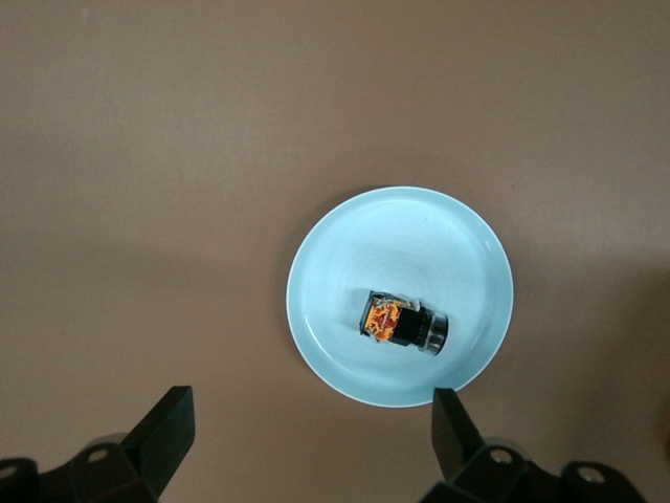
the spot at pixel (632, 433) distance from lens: 0.371 m
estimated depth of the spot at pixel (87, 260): 0.341 m
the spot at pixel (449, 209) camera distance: 0.328 m
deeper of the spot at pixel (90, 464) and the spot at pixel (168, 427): The spot at pixel (168, 427)
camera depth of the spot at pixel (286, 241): 0.342 m
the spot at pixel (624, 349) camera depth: 0.360 m
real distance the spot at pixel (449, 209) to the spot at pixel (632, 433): 0.275 m
